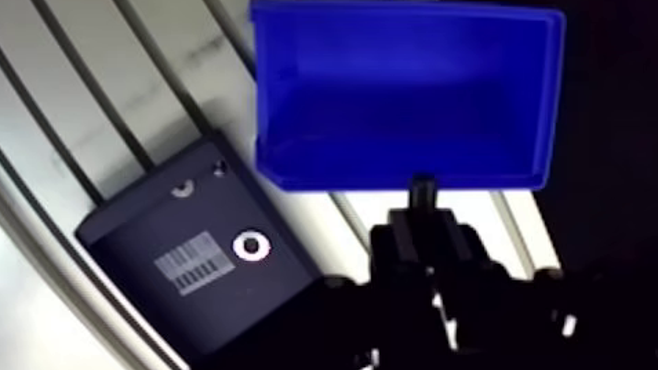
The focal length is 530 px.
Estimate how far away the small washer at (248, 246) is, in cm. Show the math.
Physical size ≈ 2.6 cm
Edge pixels: (233, 246), (271, 246)
Size in pixels = 271 - 233 = 38 px
Distance = focal length * physical size / size in pixels = 530 * 2.6 / 38 = 36.3 cm
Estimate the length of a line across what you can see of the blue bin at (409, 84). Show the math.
Physical size ≈ 17.0 cm
Edge pixels: (258, 93), (557, 93)
Size in pixels = 557 - 258 = 299 px
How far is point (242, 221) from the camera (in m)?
0.365
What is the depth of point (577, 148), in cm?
137.7
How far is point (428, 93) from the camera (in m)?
0.339
